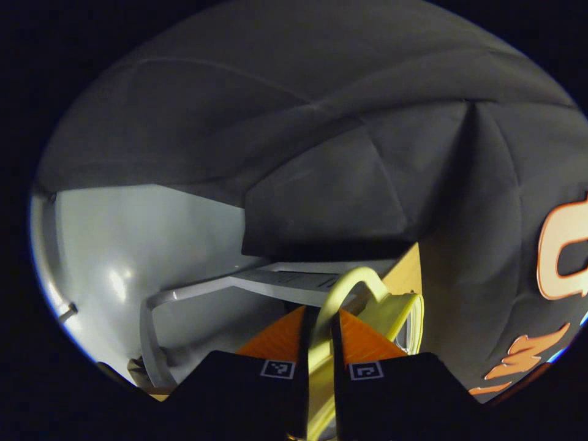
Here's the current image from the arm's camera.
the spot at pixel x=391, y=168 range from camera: 51.2 centimeters
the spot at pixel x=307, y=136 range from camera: 50.1 centimeters
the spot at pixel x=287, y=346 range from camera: 8.3 centimeters
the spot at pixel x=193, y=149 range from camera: 47.5 centimeters
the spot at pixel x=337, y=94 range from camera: 32.3 centimeters
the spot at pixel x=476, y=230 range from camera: 36.5 centimeters
